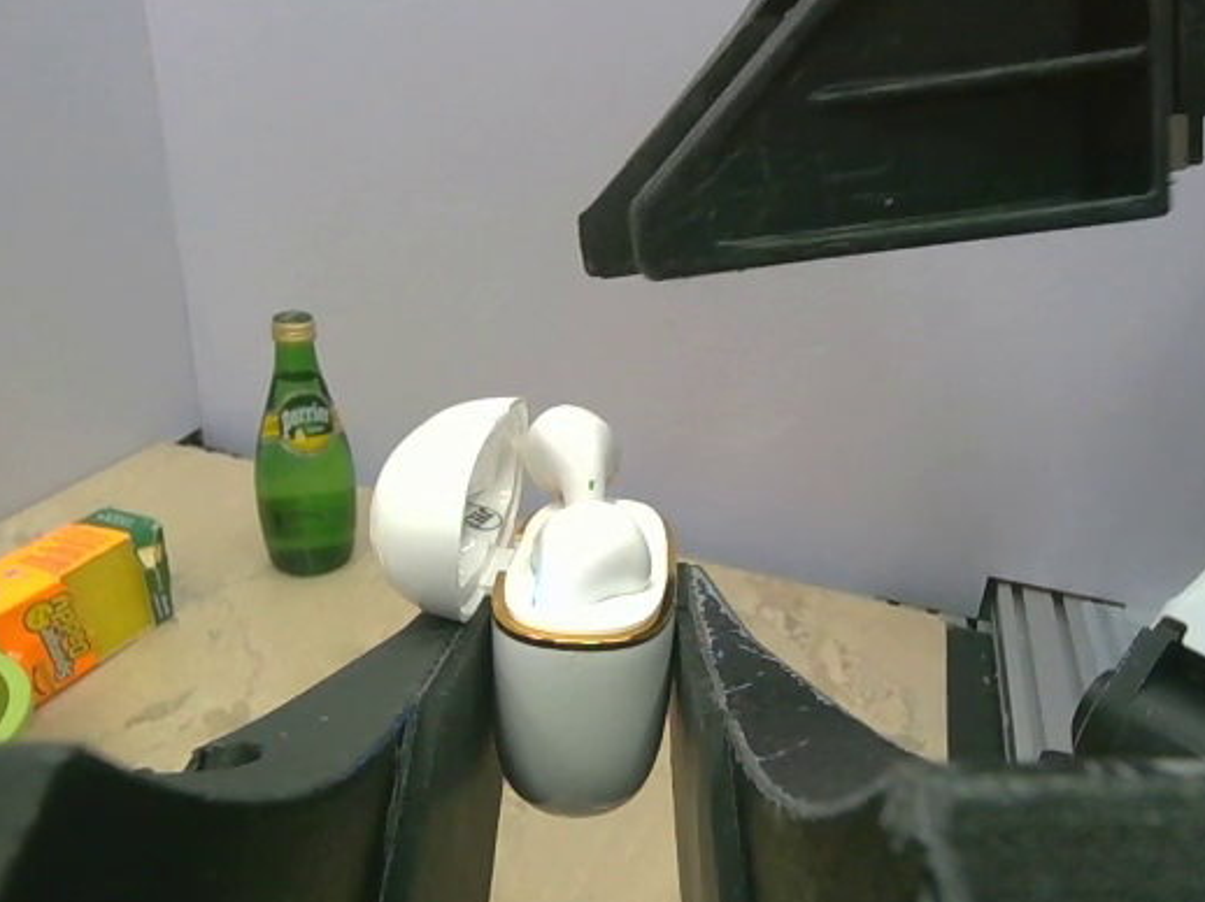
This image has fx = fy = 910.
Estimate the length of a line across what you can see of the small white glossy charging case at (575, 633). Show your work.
Physical span ≈ 5.2 cm
Endpoints: (444, 412), (652, 762)
Span in pixels = √((652 − 444)² + (762 − 412)²) = 407 px
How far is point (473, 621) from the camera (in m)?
0.111
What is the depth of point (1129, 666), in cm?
38.1
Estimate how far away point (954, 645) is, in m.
0.640
